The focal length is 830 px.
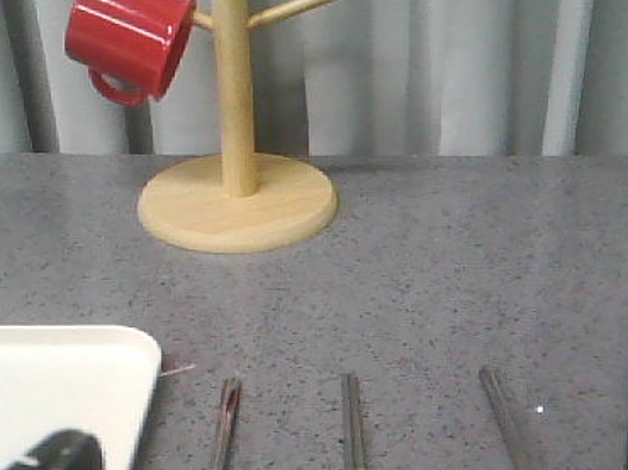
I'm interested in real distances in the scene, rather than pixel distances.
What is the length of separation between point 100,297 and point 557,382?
28.2 centimetres

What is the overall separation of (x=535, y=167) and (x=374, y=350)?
294mm

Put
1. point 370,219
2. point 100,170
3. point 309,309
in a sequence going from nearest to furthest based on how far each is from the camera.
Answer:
point 309,309 < point 370,219 < point 100,170

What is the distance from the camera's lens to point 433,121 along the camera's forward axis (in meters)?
0.726

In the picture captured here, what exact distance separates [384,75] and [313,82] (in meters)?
0.063

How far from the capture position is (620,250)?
57.7cm

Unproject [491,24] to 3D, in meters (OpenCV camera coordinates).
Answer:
(0.142, -0.169, 0.670)

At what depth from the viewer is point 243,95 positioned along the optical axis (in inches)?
24.06

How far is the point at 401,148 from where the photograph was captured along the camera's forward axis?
2.439ft

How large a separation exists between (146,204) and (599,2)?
39.6 cm

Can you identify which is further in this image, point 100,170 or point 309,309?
point 100,170

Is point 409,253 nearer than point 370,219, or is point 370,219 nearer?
point 409,253

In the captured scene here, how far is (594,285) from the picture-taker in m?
0.538

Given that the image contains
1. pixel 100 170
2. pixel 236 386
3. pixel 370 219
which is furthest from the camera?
pixel 100 170

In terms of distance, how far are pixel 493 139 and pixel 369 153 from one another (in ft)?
0.356

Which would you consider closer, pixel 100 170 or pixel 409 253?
pixel 409 253

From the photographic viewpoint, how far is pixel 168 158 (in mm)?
716

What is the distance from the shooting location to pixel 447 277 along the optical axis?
0.549m

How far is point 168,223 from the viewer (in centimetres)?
59.4

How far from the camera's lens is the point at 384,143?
2.440 feet

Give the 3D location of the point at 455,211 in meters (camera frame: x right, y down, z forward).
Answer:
(0.108, -0.018, 0.630)

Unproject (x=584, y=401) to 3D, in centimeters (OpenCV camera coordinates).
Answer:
(14.5, 8.9, 43.9)

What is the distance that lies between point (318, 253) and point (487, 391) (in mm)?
175
